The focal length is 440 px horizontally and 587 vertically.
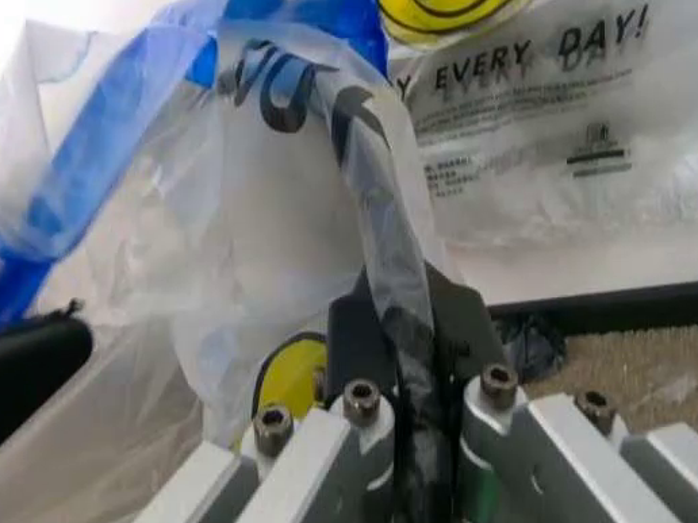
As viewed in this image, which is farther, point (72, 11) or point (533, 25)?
point (72, 11)

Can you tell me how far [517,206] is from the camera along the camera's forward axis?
13.86 inches

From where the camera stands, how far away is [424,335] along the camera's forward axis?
10.4 centimetres

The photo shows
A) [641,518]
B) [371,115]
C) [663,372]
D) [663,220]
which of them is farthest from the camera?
[663,372]

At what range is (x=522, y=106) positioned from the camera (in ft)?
1.029

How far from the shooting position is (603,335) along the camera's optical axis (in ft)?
1.689

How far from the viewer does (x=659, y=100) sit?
11.71 inches

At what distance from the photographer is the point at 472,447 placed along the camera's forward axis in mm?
88

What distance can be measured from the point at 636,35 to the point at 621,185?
0.086 metres

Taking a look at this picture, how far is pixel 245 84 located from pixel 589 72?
252 mm

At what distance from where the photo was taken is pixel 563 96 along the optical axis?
30.5cm

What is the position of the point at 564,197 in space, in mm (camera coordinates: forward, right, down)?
(343, 169, -37)

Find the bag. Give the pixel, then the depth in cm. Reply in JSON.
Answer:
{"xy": [390, 262], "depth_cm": 10.8}

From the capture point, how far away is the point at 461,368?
93 millimetres

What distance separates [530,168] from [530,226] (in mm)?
39

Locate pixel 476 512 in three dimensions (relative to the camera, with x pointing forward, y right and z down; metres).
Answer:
(0.090, 0.027, 0.039)

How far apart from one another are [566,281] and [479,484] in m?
0.459

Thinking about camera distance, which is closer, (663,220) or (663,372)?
(663,220)
